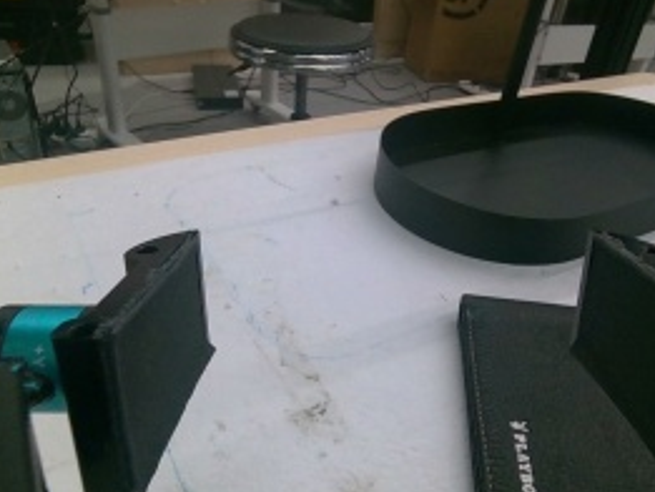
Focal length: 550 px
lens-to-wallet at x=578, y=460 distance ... 182 mm
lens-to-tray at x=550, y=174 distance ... 398 mm
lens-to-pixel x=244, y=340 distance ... 236 mm
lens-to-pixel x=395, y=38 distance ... 2809 mm
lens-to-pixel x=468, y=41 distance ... 2573 mm
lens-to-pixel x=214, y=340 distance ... 235 mm
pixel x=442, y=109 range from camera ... 404 mm
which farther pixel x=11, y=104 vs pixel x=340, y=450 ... Pixel x=11, y=104
